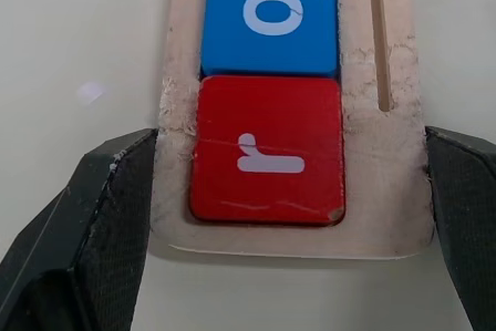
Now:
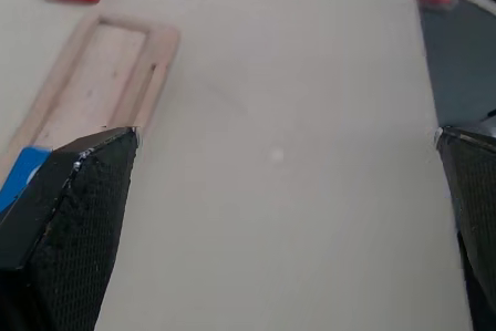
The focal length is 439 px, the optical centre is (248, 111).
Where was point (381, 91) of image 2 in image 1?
out of view
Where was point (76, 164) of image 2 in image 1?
on the gripper
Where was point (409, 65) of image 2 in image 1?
out of view
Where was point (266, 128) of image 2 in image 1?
out of view
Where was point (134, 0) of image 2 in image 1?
out of view
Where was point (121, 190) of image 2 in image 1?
on the gripper
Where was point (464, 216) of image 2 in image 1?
on the gripper
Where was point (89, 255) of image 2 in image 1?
on the gripper
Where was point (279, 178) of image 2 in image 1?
out of view
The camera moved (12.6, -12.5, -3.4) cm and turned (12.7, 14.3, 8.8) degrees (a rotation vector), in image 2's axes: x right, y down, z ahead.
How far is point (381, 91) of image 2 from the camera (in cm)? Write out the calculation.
Match in image 1: out of view, so can't triangulate
Depth by eye ≈ 25.7 cm
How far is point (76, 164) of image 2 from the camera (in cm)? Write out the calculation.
Match in image 1: it moves with the camera, so can't triangulate
Depth by eye ≈ 7.1 cm
